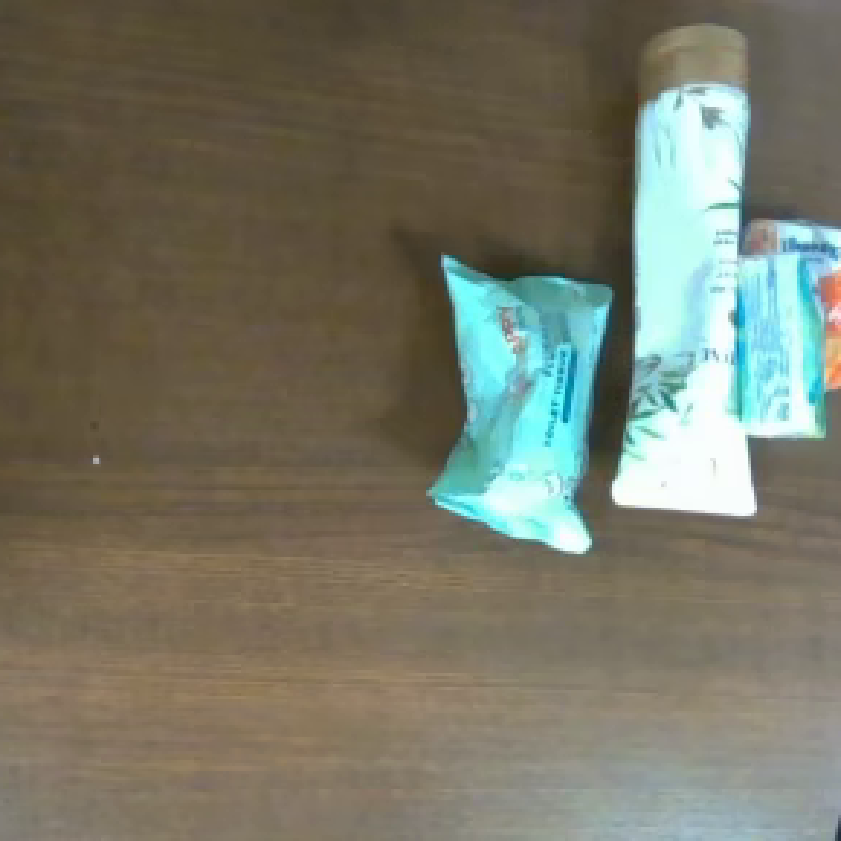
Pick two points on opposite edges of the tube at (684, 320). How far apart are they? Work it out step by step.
Actual size ≈ 21.0 cm
Opposite edges: (684, 30), (684, 508)
Apparent size = 508 − 30 = 478 px
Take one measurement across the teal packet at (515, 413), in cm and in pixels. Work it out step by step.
Actual size ≈ 10.9 cm
Opposite edges: (506, 532), (527, 281)
Apparent size = √((527 − 506)² + (532 − 281)²) = 252 px
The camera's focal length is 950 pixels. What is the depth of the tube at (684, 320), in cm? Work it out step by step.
Distance from the camera = focal length × actual size / apparent size = 950 × 21.0 / 478 = 41.7 cm
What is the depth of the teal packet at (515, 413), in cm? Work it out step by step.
Distance from the camera = focal length × actual size / apparent size = 950 × 10.9 / 252 = 41.1 cm
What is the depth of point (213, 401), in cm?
41.7
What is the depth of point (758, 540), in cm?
45.1
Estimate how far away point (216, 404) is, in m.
0.417
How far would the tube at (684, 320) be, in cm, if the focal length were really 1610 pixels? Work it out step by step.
Distance from the camera = focal length × actual size / apparent size = 1610 × 21.0 / 478 = 70.7 cm
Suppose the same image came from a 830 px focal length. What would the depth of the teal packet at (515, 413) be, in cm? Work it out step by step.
Distance from the camera = focal length × actual size / apparent size = 830 × 10.9 / 252 = 35.9 cm
